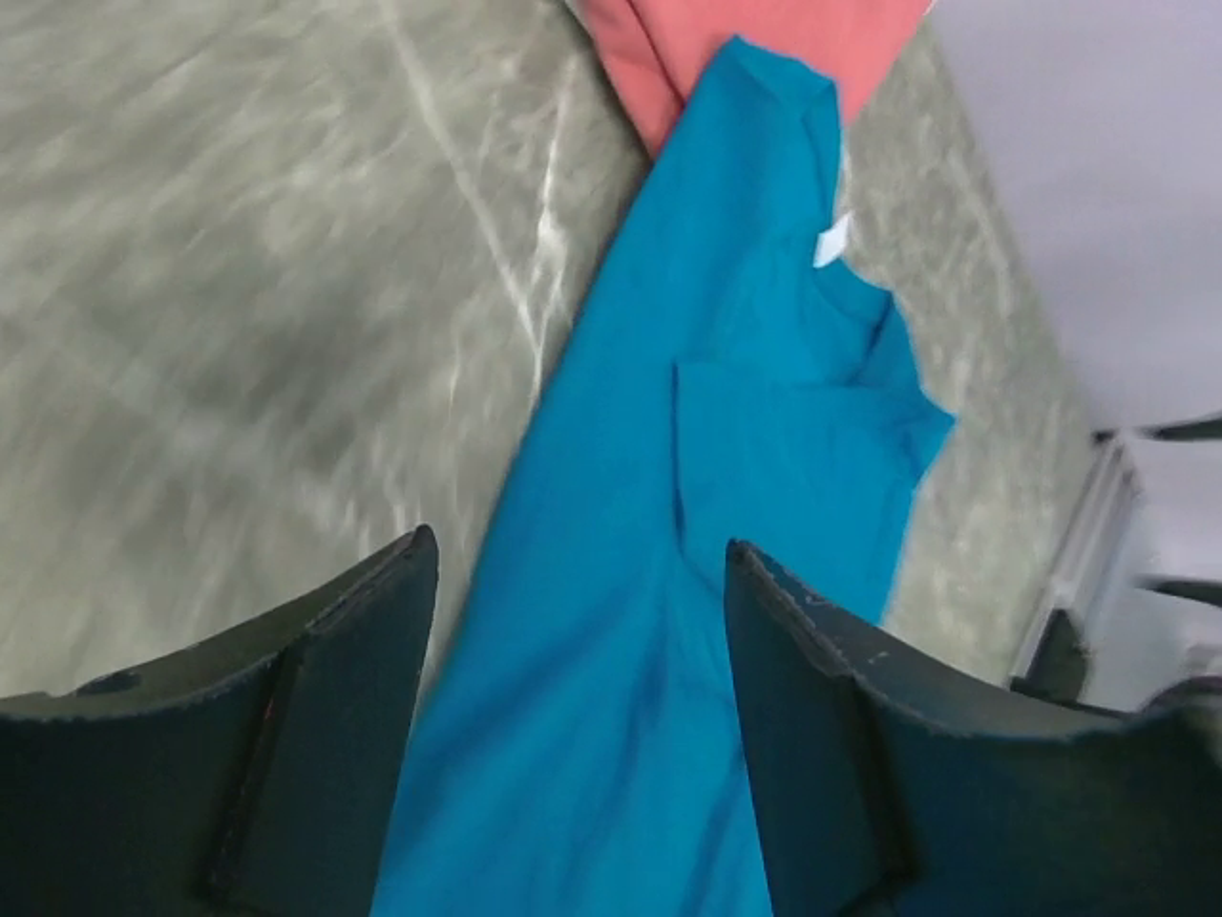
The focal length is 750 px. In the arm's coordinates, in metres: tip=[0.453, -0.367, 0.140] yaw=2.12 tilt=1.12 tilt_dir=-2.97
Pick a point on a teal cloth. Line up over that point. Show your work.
Teal cloth: at (736, 396)
Where the gripper would land: (362, 546)
Gap right in the picture ~ 0.170 m
Gap up in the picture ~ 0.072 m
Picture right, in the arm's axes = (cos(yaw), sin(yaw)) = (cos(2.12), sin(2.12)) = (-0.522, 0.853)
Picture up, in the arm's axes = (-sin(yaw), cos(yaw)) = (-0.853, -0.522)
Move = gap right * picture right + gap up * picture up = 0.170 * (-0.522, 0.853) + 0.072 * (-0.853, -0.522) = (-0.150, 0.107) m
New position = tip + move = (0.453, -0.367) + (-0.150, 0.107) = (0.303, -0.260) m
Distance to move = sqrt((-0.150)**2 + 0.107**2) = 0.184 m
Lined up to begin with (within 0.02 m)? 0.184 >= 0.02, so no
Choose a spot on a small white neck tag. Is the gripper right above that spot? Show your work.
Small white neck tag: at (833, 239)
Where the gripper would land: (362, 546)
Gap right in the picture ~ 0.227 m
Gap up in the picture ~ 0.160 m
Picture right, in the arm's axes = (cos(yaw), sin(yaw)) = (cos(2.12), sin(2.12)) = (-0.522, 0.853)
Picture up, in the arm's axes = (-sin(yaw), cos(yaw)) = (-0.853, -0.522)
Move = gap right * picture right + gap up * picture up = 0.227 * (-0.522, 0.853) + 0.160 * (-0.853, -0.522) = (-0.255, 0.110) m
New position = tip + move = (0.453, -0.367) + (-0.255, 0.110) = (0.198, -0.257) m
Distance to move = sqrt((-0.255)**2 + 0.110**2) = 0.278 m
Lined up (within 0.02 m)? 0.278 >= 0.02, so no
